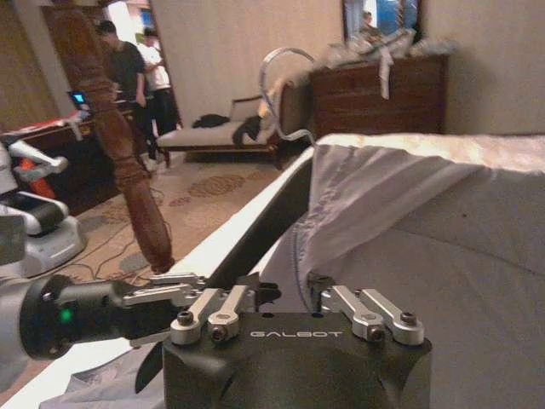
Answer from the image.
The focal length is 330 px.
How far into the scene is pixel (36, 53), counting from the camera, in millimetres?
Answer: 4743 millimetres or so.
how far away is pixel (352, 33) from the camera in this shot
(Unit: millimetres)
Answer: Somewhere near 3250 millimetres.
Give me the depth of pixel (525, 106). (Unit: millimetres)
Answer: Pixel (525, 106) sits about 2936 millimetres away.
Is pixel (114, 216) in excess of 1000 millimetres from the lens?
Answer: yes
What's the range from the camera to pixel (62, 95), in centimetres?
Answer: It's roughly 493.4 centimetres from the lens.
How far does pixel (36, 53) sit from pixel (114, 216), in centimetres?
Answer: About 347.1 centimetres apart.
